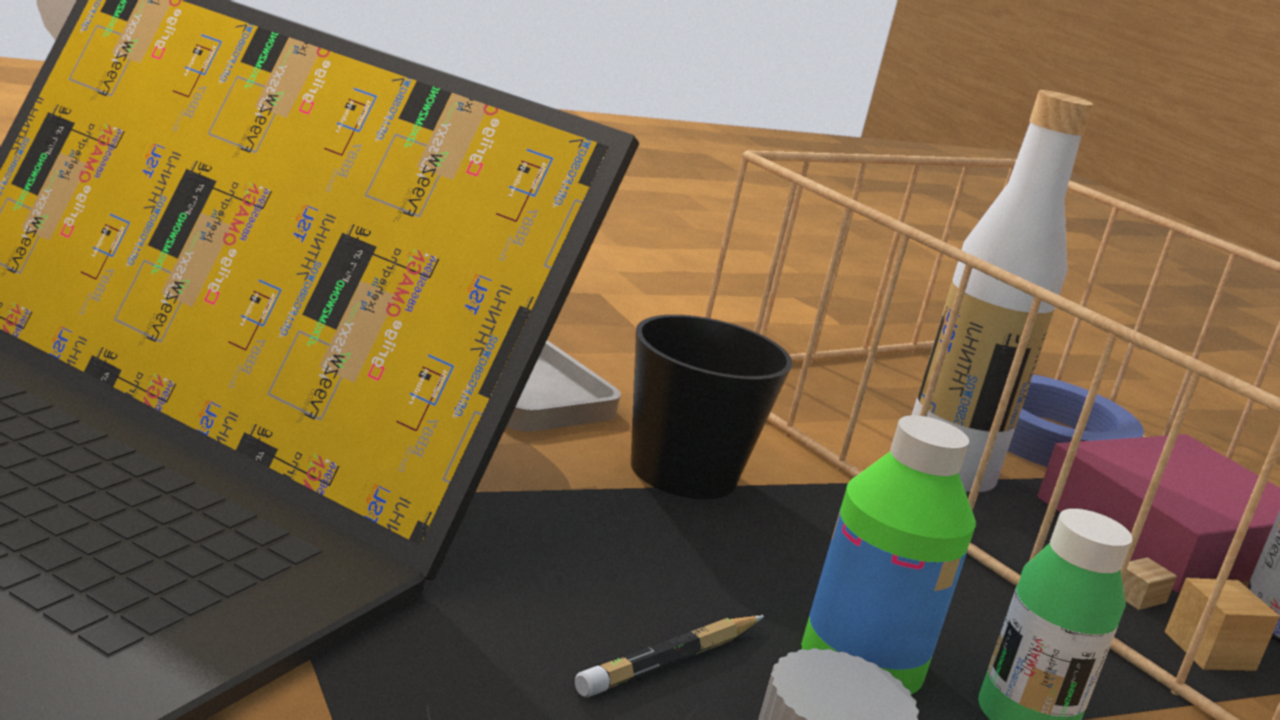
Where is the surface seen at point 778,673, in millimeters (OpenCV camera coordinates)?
(55, 125, 553)

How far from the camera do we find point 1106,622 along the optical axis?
570 mm

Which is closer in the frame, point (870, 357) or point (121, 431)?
point (121, 431)

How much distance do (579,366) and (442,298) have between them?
227mm

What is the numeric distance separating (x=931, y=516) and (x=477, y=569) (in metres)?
0.203

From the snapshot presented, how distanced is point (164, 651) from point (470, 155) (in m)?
0.257

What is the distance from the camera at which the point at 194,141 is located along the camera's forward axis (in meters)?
0.696

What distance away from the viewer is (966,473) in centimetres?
81.6

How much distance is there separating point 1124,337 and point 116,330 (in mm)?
487

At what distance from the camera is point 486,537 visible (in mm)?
655

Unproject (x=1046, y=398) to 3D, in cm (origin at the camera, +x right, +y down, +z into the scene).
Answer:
(28.1, 2.7, 96.2)

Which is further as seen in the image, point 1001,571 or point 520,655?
point 1001,571

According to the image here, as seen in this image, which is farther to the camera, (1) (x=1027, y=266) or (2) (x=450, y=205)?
(1) (x=1027, y=266)

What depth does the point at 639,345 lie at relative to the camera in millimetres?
723

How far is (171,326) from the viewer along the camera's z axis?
67.1 cm

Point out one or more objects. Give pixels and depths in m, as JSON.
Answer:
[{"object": "cup", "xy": [700, 407], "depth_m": 0.708}, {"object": "bottle", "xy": [998, 307], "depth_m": 0.780}]

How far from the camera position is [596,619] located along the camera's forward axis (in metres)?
0.609

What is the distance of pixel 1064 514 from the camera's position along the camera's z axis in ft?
1.907
